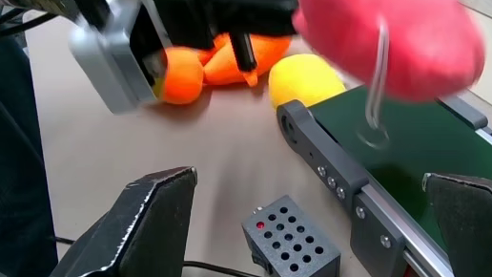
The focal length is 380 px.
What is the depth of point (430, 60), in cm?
16.0
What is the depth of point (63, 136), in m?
0.368
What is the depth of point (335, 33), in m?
0.177
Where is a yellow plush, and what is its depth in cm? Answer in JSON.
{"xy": [302, 77], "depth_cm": 33.7}
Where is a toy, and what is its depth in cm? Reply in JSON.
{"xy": [436, 52], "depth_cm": 16.1}
